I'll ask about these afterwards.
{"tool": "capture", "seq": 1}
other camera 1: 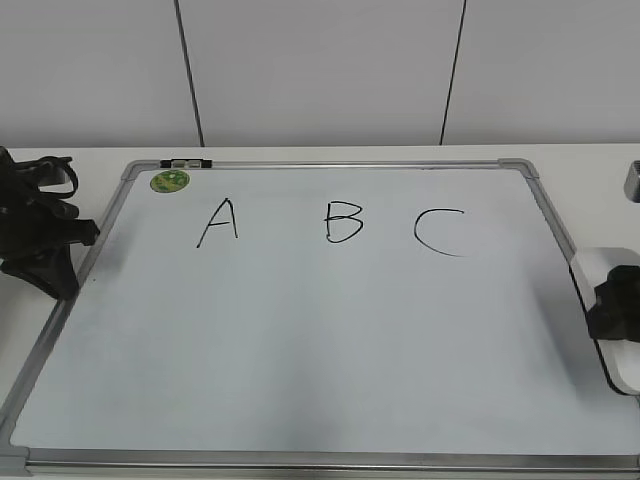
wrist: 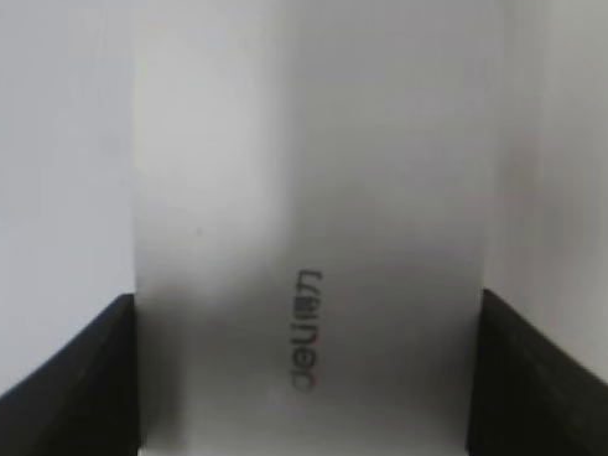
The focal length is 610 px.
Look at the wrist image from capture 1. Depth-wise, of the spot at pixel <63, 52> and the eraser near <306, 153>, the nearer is the eraser near <306, 153>.
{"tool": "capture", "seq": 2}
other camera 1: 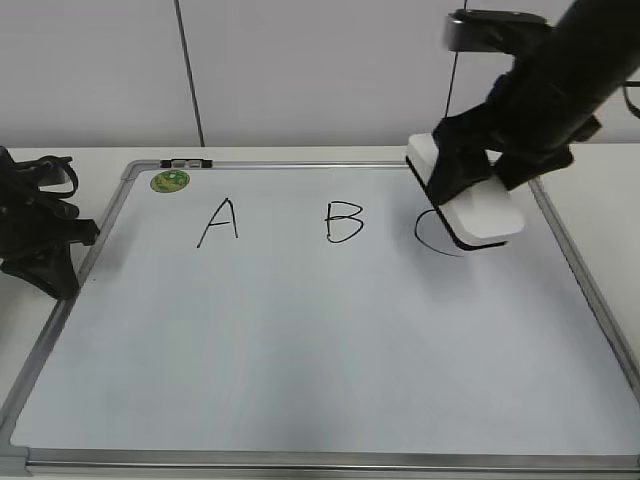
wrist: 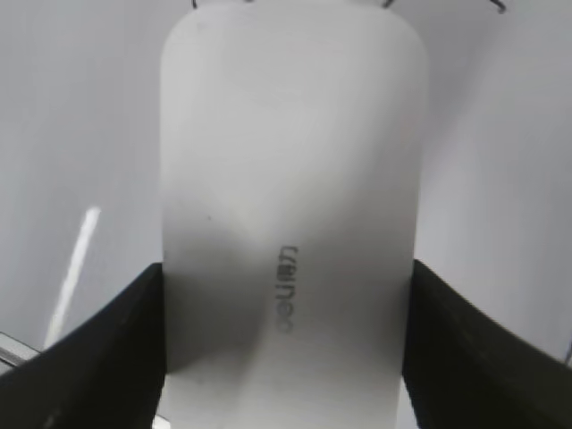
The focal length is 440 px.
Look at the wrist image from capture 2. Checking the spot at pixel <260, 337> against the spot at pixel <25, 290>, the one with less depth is the spot at pixel <260, 337>.
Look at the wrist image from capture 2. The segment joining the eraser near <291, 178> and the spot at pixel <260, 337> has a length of 3.9 cm.
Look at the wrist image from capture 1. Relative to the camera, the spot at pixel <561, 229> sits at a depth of 20.9 cm.
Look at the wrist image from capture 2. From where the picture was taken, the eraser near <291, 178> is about 10.3 cm away.
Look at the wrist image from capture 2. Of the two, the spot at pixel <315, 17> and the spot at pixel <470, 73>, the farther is the spot at pixel <470, 73>.
